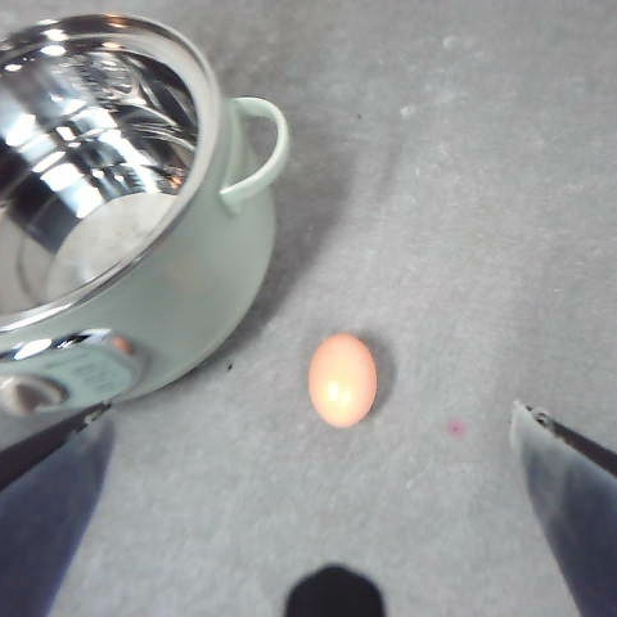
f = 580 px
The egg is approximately 4.3 centimetres in width.
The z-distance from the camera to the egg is 35.0 centimetres.
